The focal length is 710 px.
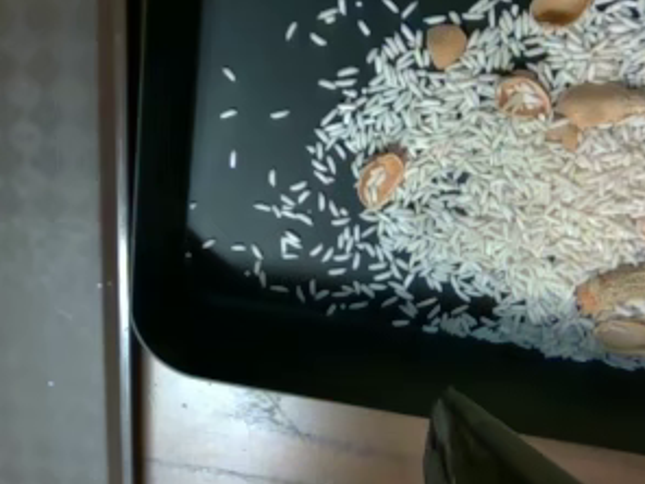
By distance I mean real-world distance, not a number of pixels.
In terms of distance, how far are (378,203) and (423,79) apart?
0.147 ft

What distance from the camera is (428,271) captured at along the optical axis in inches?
10.41

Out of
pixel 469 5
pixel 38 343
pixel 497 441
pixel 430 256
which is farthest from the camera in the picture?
pixel 38 343

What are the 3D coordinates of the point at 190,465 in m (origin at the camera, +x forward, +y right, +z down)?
(0.307, -0.058, 0.096)

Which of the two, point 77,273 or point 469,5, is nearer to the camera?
point 469,5

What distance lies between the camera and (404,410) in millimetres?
246

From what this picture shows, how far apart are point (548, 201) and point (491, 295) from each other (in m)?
0.039

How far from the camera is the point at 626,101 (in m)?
0.238

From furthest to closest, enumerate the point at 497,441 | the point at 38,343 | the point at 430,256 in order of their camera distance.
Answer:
the point at 38,343, the point at 430,256, the point at 497,441

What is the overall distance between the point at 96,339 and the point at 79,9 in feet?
0.429

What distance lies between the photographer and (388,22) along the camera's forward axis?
0.232 meters

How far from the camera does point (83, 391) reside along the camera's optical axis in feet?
0.954

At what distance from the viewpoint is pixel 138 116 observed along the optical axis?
0.224m

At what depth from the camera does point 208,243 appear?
263 mm

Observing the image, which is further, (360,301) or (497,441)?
(360,301)

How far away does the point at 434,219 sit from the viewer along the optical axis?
25.6 centimetres

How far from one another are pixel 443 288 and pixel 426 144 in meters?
0.054

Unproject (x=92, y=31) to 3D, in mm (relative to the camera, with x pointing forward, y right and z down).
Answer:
(234, -80, -73)

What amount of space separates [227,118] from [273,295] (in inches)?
2.74

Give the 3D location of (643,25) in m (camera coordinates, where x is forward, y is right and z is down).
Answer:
(0.230, 0.095, -0.066)

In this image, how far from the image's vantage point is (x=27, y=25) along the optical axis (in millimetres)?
233

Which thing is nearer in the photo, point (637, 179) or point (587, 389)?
point (637, 179)

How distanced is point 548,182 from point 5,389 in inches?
9.06
